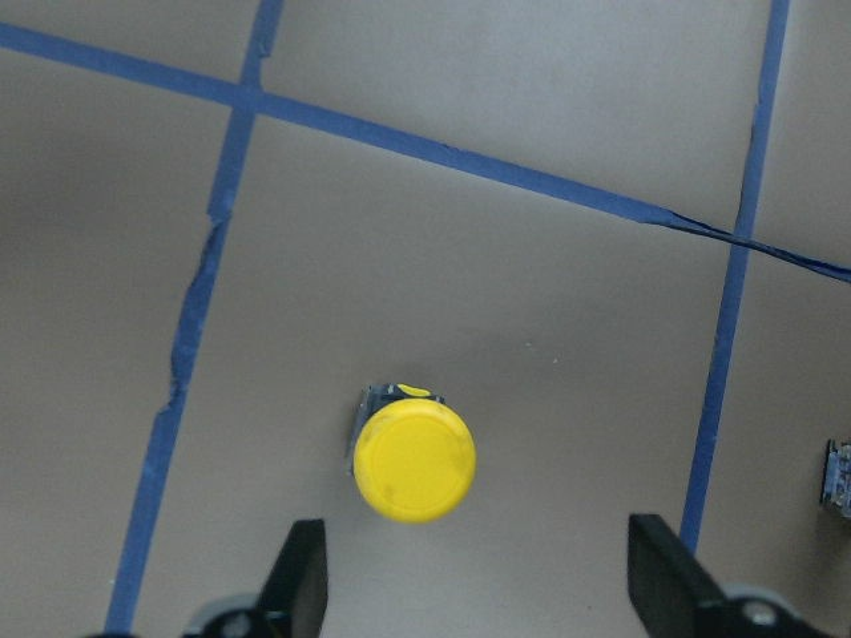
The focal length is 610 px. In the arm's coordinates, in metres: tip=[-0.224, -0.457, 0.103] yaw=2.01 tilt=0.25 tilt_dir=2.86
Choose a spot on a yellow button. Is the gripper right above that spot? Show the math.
Yellow button: at (415, 451)
Spot straight below the gripper: (451, 518)
Error right in the picture ≈ -0.011 m
Error up in the picture ≈ 0.021 m
Picture right, in the arm's axes = (cos(yaw), sin(yaw)) = (cos(2.01), sin(2.01)) = (-0.425, 0.905)
Picture up, in the arm's axes = (-sin(yaw), cos(yaw)) = (-0.905, -0.425)
Move = error right * picture right + error up * picture up = -0.011 * (-0.425, 0.905) + 0.021 * (-0.905, -0.425) = (-0.014, -0.019) m
Target = tip + move = (-0.224, -0.457) + (-0.014, -0.019) = (-0.238, -0.476) m
Length of the move = sqrt((-0.014)^2 + (-0.019)^2) = 0.024 m
Lined up (within 0.02 m)? 0.024 >= 0.02, so no
